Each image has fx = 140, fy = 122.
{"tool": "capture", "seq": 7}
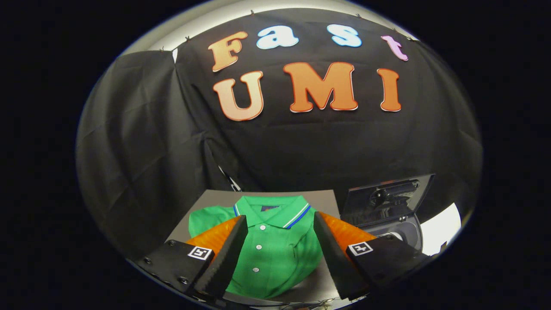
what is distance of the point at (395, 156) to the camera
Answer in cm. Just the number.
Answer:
74.2
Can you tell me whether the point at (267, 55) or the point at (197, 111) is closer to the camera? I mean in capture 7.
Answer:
point at (267, 55)
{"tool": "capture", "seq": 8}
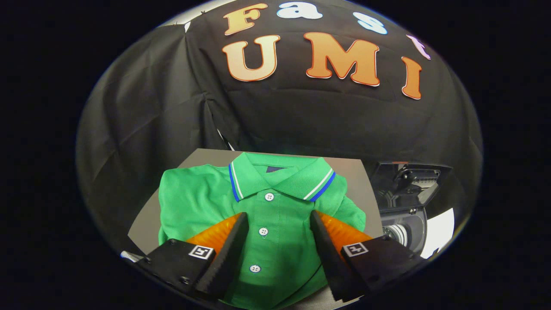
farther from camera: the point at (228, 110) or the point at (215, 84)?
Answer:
point at (228, 110)
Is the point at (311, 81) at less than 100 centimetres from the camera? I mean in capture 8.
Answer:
yes
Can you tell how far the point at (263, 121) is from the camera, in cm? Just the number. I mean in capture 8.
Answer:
79.6
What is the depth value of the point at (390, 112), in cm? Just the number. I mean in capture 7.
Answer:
60.6
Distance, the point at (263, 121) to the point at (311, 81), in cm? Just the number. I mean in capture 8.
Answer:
38.5
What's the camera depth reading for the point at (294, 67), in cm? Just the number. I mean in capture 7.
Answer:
55.7
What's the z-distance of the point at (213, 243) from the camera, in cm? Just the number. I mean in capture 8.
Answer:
7.8
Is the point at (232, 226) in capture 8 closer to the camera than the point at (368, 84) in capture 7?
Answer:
yes
